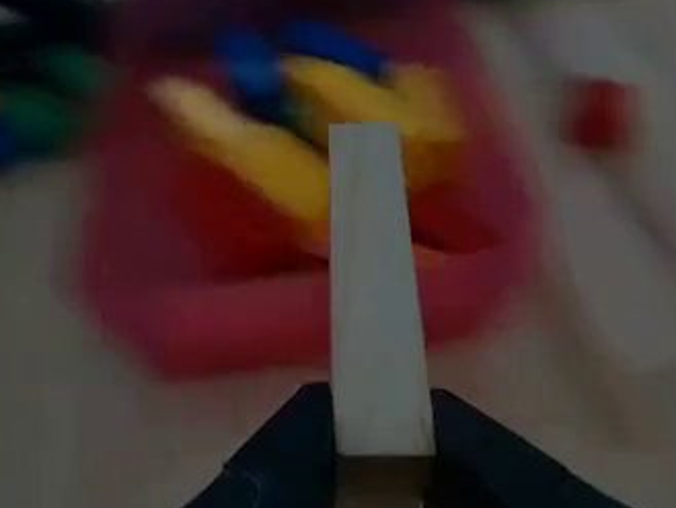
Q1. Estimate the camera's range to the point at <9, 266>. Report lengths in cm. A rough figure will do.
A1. In this image, the depth of the point at <9, 266> is roughly 35 cm.

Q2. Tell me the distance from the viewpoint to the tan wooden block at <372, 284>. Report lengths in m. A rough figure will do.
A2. From the viewpoint of this photo, the tan wooden block at <372, 284> is 0.11 m away.

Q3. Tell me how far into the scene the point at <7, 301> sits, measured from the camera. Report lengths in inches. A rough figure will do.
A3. The point at <7, 301> lies at roughly 13 in from the camera.

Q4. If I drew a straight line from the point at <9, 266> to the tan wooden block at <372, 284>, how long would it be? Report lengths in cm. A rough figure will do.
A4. In the real scene, the point at <9, 266> and the tan wooden block at <372, 284> are separated by 30 cm, point to point.

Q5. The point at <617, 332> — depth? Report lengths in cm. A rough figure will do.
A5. Along the camera's viewing axis, the point at <617, 332> is 29 cm out.

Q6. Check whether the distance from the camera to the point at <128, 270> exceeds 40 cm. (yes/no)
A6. no

